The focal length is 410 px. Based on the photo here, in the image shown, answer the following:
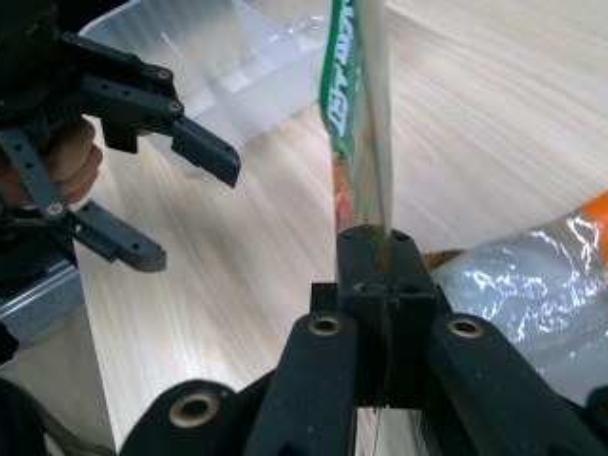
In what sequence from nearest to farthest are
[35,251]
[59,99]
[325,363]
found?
[325,363], [59,99], [35,251]

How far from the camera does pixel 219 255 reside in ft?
0.966

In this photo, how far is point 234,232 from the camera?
30.3cm

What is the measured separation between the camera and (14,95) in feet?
0.649

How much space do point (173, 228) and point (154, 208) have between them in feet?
0.111

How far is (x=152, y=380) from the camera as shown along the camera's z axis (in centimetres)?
25.2

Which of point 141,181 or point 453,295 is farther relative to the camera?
point 141,181

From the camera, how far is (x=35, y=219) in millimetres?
184

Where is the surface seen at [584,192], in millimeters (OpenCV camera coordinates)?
(170, -21, 239)

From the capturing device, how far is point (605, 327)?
0.521 feet

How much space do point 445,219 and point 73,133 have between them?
0.221 metres

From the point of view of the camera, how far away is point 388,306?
0.076m

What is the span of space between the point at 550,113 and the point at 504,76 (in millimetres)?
54

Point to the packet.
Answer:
(356, 113)

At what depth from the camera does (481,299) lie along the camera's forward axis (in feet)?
0.595

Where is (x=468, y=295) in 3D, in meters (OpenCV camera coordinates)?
(0.076, 0.031, 0.186)

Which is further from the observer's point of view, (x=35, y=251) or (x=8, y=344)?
(x=35, y=251)

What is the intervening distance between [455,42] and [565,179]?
0.592 ft
